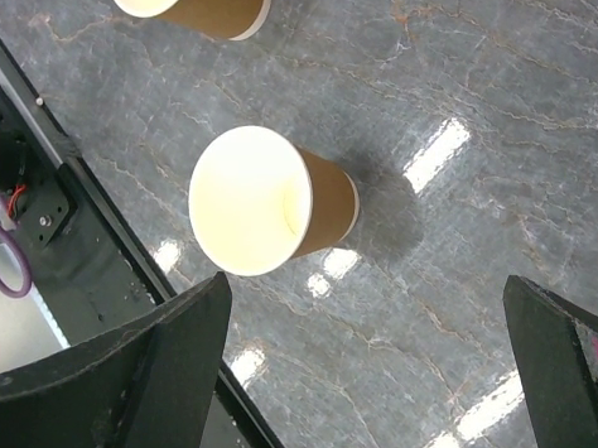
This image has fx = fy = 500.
Looking at the image, is the black base rail seen at (111, 284) situated on the gripper's left or right? Tell me briefly.
Looks like left.
How far forward is the black base rail seen at (111, 284), measured from the fingertips along where the gripper points? (in millimetres) Tell me briefly.
About 178 mm.
